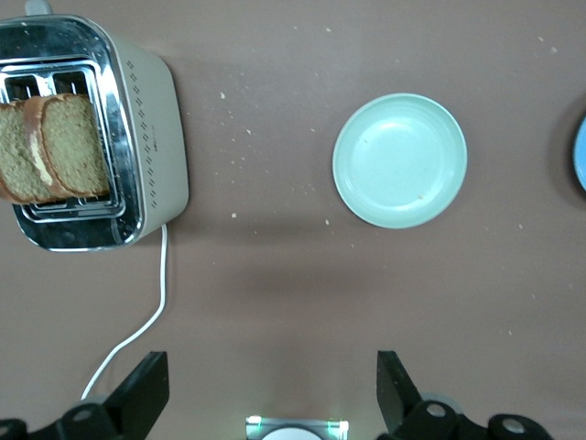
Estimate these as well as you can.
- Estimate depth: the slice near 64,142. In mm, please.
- Approximately 355mm.
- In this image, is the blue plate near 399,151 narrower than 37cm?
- Yep.
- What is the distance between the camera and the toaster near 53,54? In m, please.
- Approximately 0.357m.
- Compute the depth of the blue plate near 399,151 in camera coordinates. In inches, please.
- Approximately 21.3in.
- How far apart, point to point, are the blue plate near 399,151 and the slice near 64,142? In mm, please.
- Approximately 434mm.
